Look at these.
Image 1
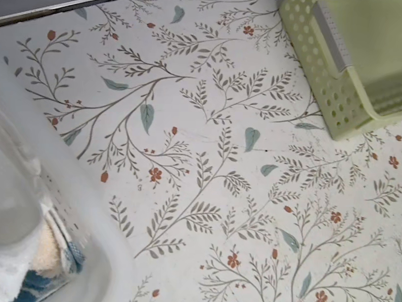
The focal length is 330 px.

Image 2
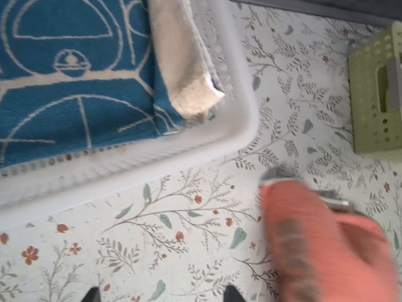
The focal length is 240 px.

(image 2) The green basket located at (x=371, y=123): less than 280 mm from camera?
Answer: No
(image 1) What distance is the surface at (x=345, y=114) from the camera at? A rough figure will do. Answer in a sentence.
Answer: The surface at (x=345, y=114) lies at roughly 376 mm from the camera.
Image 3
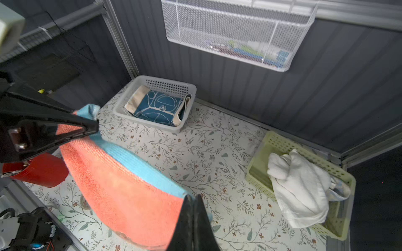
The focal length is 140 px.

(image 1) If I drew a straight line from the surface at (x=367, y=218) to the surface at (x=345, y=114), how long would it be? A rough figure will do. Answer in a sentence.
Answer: The distance from the surface at (x=367, y=218) to the surface at (x=345, y=114) is 123 mm.
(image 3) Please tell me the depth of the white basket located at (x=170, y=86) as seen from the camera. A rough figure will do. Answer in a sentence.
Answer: The white basket located at (x=170, y=86) appears at a camera distance of 755 mm.
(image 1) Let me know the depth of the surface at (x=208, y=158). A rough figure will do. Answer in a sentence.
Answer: The camera sees the surface at (x=208, y=158) at a depth of 365 mm.
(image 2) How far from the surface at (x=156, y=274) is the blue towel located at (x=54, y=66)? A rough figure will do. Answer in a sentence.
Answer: The actual distance between the blue towel located at (x=54, y=66) and the surface at (x=156, y=274) is close to 257 mm.
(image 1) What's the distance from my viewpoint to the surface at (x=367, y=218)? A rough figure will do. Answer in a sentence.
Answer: Judging by eye, the surface at (x=367, y=218) is 385 mm from the camera.
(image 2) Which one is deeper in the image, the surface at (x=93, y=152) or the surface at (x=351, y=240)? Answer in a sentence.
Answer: Between the surface at (x=351, y=240) and the surface at (x=93, y=152), the more distant from the lens is the surface at (x=351, y=240).
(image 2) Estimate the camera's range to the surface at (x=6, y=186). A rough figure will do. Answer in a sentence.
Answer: The z-distance from the camera to the surface at (x=6, y=186) is 231 mm.
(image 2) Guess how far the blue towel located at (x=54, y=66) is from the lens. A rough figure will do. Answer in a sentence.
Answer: The blue towel located at (x=54, y=66) has a depth from the camera of 251 mm.
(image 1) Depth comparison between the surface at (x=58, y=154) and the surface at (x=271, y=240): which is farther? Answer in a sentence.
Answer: Between the surface at (x=58, y=154) and the surface at (x=271, y=240), the object deeper in the scene is the surface at (x=271, y=240).
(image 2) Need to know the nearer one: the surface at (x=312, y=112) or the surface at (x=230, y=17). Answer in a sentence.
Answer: Between the surface at (x=312, y=112) and the surface at (x=230, y=17), the one more in the foreground is the surface at (x=230, y=17).
